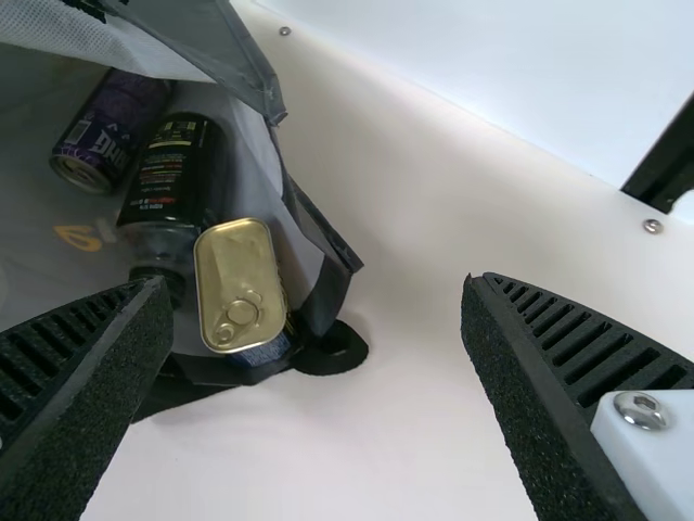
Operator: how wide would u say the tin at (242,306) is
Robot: 5.6 centimeters
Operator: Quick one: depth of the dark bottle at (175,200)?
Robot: 31.1 centimeters
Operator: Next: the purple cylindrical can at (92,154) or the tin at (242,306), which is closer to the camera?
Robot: The tin
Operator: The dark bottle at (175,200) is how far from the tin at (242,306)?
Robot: 9.8 centimeters
